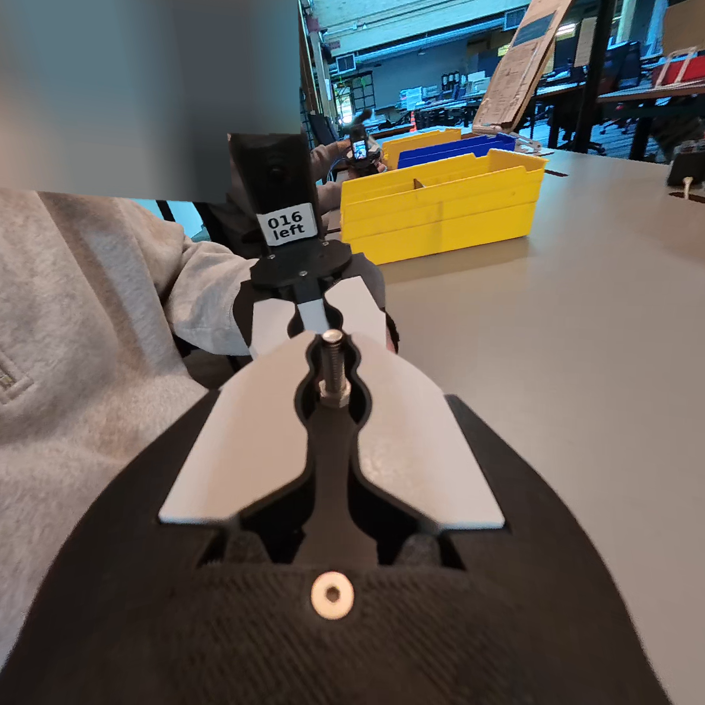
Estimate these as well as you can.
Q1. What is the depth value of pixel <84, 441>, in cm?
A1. Approximately 23.2 cm

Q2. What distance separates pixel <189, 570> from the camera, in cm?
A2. Approximately 5.5 cm

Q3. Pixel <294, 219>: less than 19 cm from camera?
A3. Nope

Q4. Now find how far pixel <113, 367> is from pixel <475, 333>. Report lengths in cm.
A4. Approximately 33.7 cm

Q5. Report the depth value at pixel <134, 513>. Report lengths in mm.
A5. Approximately 62 mm

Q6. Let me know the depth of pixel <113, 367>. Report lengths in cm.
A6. Approximately 28.7 cm

